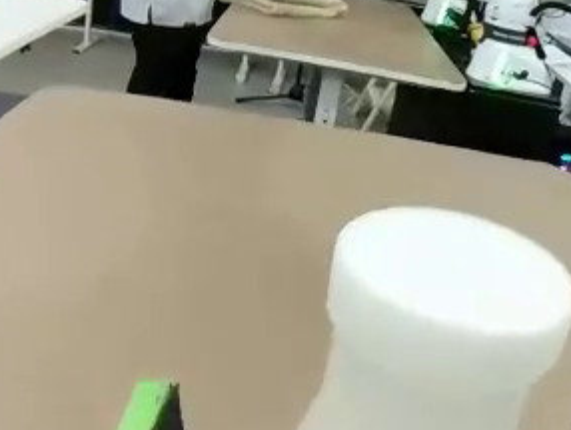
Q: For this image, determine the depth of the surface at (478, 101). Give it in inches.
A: The depth is 70.7 inches.
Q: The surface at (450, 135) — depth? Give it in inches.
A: Roughly 74.6 inches from the viewpoint.
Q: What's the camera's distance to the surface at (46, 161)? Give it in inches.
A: Its depth is about 23.2 inches.
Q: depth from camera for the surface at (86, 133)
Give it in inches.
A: The depth is 25.9 inches.
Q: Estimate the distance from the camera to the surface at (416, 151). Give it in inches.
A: It's 29.0 inches away.
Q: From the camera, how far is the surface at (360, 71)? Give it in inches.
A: It's about 61.6 inches away.
